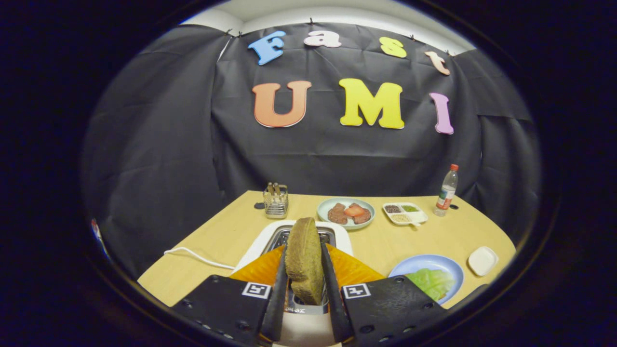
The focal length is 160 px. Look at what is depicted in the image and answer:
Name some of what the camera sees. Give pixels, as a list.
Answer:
- bread slice (304, 260)

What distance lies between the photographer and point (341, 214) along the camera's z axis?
50.7cm

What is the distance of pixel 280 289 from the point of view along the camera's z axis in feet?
0.20

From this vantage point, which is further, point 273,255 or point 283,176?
point 283,176

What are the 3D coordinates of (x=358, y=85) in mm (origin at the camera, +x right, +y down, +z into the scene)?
(240, -542, 653)

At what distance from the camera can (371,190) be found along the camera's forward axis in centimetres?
78.5

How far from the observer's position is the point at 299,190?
804mm

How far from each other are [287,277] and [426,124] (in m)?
0.98

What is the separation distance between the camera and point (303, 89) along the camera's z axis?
0.68m

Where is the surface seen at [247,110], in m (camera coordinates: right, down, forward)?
(-0.351, -0.405, 0.709)

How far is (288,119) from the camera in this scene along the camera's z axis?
0.72 metres

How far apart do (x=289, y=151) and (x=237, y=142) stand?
27.9 cm

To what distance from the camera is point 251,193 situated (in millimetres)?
725

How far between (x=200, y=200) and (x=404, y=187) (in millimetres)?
1095

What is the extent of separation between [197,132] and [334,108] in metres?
0.69

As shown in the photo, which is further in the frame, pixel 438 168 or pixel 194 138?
pixel 438 168

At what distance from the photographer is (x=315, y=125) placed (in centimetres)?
72.3
